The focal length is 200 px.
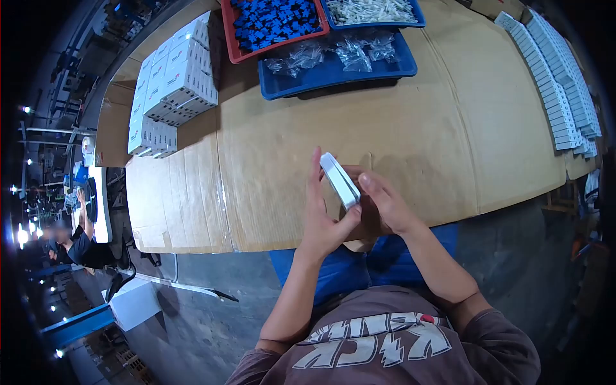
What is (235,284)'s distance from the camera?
131.3 cm

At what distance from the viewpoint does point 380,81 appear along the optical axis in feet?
1.240

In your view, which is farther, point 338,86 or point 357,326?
point 338,86

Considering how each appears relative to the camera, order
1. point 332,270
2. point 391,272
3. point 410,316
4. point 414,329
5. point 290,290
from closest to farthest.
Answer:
point 414,329 < point 410,316 < point 290,290 < point 391,272 < point 332,270

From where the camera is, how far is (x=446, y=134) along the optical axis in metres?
0.358

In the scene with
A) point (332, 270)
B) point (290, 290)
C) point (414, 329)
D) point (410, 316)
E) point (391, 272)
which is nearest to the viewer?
point (414, 329)

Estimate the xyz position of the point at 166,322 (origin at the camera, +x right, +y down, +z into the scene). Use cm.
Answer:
(-177.2, 150.5, 152.5)

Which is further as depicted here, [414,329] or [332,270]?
[332,270]

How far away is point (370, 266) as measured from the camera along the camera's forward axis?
418 millimetres

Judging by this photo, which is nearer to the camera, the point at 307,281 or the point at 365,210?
the point at 307,281

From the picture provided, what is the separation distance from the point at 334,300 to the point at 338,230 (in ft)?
0.635

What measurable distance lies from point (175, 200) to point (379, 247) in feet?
1.968

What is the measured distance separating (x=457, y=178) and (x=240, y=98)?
0.558 m

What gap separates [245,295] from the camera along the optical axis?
4.323 ft

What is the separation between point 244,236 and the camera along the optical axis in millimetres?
461

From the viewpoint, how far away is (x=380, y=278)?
1.295 feet

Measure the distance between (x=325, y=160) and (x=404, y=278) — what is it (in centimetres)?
30.7

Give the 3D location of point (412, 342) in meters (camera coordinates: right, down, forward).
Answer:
(0.149, 0.216, 0.209)

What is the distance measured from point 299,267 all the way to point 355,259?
0.173 meters

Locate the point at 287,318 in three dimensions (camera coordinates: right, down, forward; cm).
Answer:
(-5.2, 23.7, 33.6)

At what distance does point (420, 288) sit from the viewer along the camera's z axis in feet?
1.168

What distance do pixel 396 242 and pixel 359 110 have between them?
316 millimetres

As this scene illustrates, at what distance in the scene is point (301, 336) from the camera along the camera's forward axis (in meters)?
0.358
